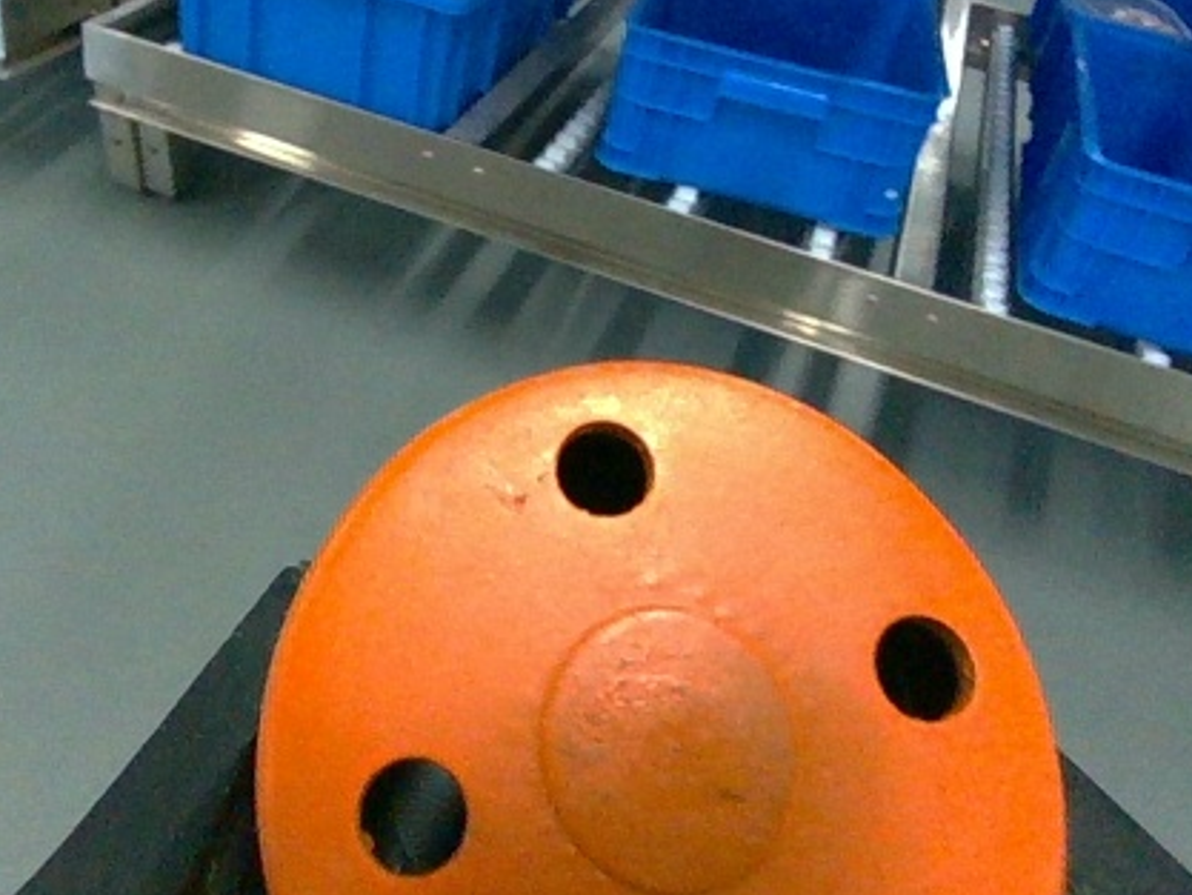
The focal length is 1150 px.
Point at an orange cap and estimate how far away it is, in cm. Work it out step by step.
Pixel: (658, 687)
Edges: (278, 656), (1027, 656)
Apparent span = 1027 − 278 = 749 px
True span ≈ 4.5 cm
Depth = focal length × true span / apparent span = 1150 × 4.5 / 749 = 6.9 cm
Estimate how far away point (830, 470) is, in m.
0.070
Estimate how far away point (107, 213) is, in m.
1.660
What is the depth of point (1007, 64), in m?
1.698
